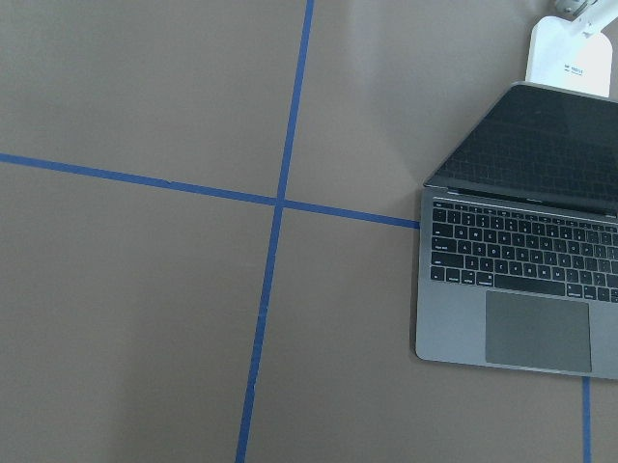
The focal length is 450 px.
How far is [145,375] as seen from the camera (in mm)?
479

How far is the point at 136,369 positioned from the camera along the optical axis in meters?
0.479

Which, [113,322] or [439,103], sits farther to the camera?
[439,103]

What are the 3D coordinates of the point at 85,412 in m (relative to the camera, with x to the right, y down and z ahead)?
(-0.232, 0.186, 0.464)

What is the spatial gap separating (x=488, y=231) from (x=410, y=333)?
161 mm

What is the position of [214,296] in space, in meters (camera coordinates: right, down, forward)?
(-0.106, 0.072, 0.506)

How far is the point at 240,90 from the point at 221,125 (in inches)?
2.17

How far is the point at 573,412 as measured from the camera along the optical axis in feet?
1.728

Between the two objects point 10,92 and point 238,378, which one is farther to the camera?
point 10,92

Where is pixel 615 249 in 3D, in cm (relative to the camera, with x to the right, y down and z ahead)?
(39.4, 2.1, 57.3)

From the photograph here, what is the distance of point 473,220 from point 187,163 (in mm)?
358

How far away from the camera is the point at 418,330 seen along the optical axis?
0.521m

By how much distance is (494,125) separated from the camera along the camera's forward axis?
0.427 metres

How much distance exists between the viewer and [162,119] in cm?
54.6

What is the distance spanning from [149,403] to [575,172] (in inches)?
20.59

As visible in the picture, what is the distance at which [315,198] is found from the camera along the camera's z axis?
1.798 ft

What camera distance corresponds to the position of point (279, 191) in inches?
21.43

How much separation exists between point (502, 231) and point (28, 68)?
0.614 meters

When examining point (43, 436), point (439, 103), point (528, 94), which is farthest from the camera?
point (439, 103)

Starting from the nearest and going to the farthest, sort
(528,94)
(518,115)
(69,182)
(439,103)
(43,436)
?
(528,94) < (518,115) < (43,436) < (69,182) < (439,103)

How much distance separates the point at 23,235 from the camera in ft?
1.626

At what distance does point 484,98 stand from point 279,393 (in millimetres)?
465

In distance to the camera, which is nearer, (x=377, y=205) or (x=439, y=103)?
(x=377, y=205)
